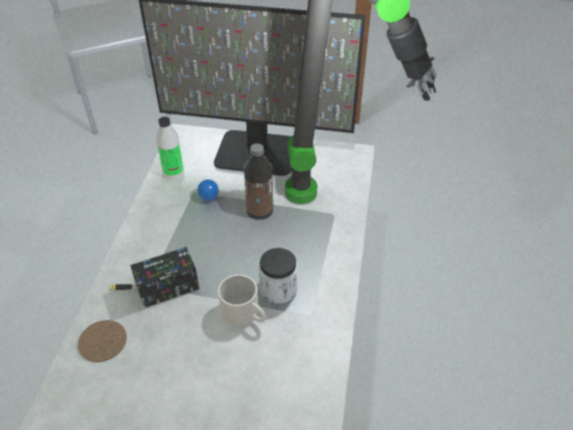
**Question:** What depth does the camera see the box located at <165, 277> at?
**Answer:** 1.30 m

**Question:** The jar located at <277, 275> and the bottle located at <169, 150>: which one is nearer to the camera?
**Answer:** the jar

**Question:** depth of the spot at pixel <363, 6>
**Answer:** 2.58 m

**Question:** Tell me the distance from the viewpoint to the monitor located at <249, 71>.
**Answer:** 1.52 m

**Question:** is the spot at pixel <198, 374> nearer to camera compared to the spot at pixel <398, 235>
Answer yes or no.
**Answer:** yes

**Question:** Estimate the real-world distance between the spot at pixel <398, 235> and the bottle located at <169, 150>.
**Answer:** 1.24 m

